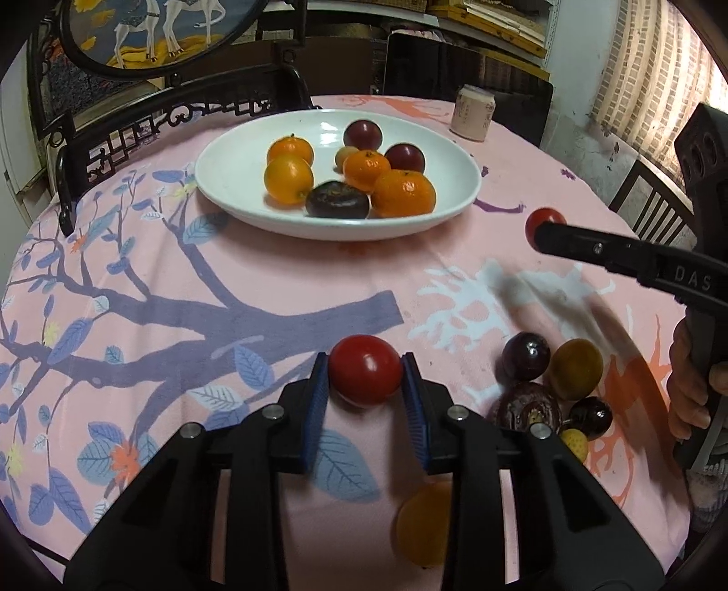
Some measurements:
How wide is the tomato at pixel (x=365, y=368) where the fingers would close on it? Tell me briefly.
Maybe 31 mm.
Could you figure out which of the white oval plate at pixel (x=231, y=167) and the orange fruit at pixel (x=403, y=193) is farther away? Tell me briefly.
That would be the white oval plate.
